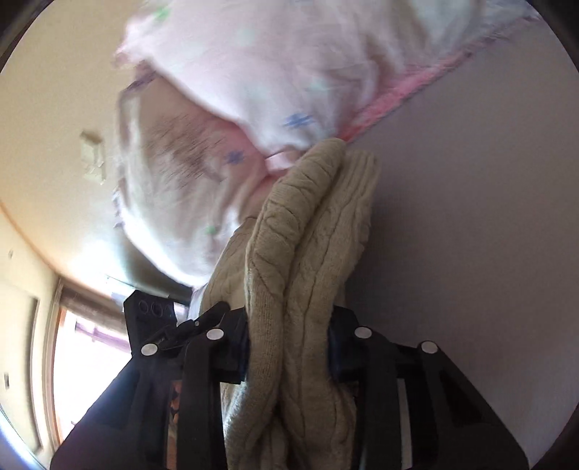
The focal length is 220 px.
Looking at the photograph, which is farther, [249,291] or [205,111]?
[205,111]

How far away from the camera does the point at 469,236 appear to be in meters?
0.108

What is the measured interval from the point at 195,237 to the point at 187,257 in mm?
80

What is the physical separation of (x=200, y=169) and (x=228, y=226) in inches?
4.30

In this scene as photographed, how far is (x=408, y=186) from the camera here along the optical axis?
6.14 inches

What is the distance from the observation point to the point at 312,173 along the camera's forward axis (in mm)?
112

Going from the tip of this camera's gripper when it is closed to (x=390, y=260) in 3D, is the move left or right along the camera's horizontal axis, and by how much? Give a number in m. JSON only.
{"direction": "right", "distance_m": 0.078}

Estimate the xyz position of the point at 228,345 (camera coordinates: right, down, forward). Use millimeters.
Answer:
(-22, 42, 74)

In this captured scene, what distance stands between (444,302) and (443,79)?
185 millimetres

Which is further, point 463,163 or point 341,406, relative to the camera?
point 463,163

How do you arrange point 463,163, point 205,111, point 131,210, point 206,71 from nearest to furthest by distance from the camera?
point 463,163 < point 206,71 < point 205,111 < point 131,210

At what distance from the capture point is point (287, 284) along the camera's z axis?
97 millimetres

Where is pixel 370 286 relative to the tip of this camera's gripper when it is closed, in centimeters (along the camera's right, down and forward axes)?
(6.6, 0.7, 4.0)

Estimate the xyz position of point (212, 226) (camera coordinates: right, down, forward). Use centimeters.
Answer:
(-12.9, -1.2, 37.0)

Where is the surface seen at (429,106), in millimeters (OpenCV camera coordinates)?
(122, -110, 141)

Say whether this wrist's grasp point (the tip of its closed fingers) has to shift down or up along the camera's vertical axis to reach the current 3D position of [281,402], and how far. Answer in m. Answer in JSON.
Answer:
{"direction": "down", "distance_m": 0.031}

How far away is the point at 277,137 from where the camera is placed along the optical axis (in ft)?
0.781

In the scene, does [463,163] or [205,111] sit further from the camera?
[205,111]

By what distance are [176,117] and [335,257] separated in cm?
26.5

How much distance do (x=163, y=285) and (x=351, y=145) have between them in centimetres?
119.2

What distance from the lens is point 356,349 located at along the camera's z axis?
0.236 ft

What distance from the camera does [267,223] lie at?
0.101 meters

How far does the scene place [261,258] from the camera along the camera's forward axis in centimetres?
9.5

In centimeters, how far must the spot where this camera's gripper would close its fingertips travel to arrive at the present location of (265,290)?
4.3

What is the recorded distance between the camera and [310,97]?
182mm

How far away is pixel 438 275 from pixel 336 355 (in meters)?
0.098

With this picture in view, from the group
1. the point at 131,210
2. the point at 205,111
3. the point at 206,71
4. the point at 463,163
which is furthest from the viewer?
the point at 131,210
